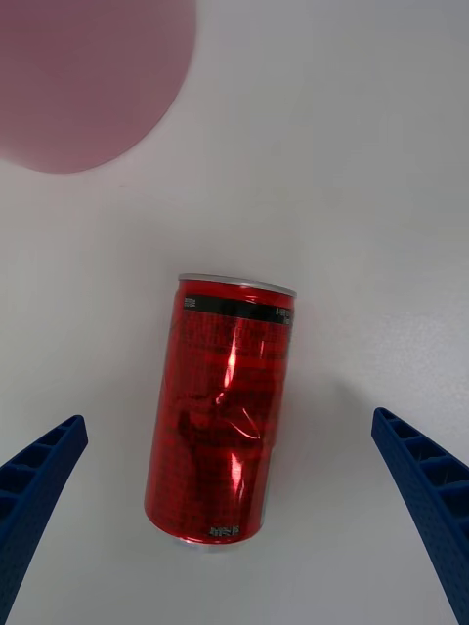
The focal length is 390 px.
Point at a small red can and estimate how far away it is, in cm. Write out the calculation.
Position in the image: (222, 389)
Opposite edges: (198, 542), (238, 279)
Size in pixels = sqrt((238 - 198)^2 + (542 - 279)^2) = 266 px
Physical size: about 10.0 cm
Depth = focal length * physical size / size in pixels = 390 * 10.0 / 266 = 14.7 cm
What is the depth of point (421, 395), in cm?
16.4
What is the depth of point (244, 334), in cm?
14.6
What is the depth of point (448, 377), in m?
0.16
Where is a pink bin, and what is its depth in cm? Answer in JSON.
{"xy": [65, 85], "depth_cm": 15.6}
